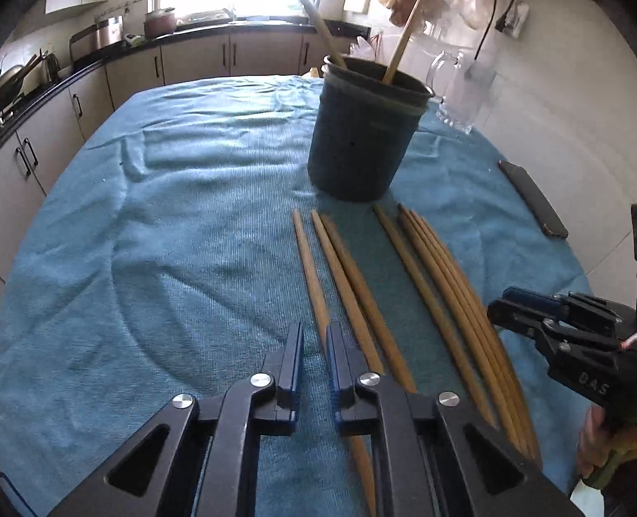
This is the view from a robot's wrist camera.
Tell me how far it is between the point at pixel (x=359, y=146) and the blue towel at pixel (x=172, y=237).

14.3 centimetres.

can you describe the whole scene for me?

a table covered with a blue cloth has several long wooden sticks lying on it, next to a dark bucket-like container with a couple more sticks standing in it. black gripper jaws reach in from the bottom, and another black device with a hand near it is at the right edge. behind the table there's a kitchen with pale cabinets and a dark countertop.

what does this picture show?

a black gripper over a blue-covered table with wooden sticks and a dark container, in a kitchen.

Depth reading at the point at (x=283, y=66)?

105.7 centimetres.

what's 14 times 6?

84

